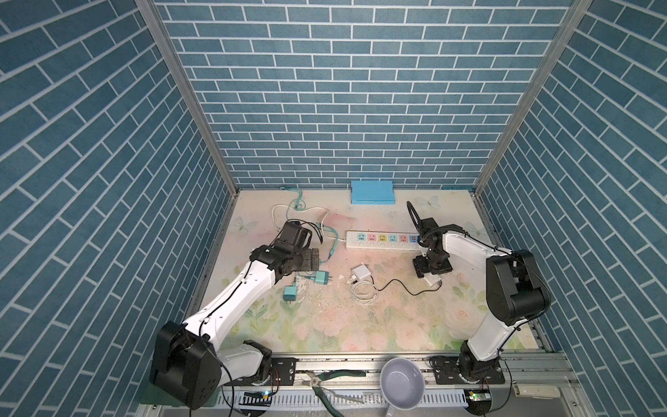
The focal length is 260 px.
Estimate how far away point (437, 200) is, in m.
1.215
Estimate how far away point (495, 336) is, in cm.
56.8
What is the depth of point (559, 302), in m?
0.807
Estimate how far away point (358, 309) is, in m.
0.879
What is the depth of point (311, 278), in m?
0.916
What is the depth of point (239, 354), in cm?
57.0
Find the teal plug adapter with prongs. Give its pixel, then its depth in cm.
(322, 277), 92.3 cm
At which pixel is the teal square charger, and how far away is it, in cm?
(289, 292), 88.6 cm
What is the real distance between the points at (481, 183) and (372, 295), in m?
0.798
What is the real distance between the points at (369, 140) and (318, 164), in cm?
25.9
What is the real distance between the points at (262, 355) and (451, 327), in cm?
58.9
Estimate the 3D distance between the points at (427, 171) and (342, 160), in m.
0.406
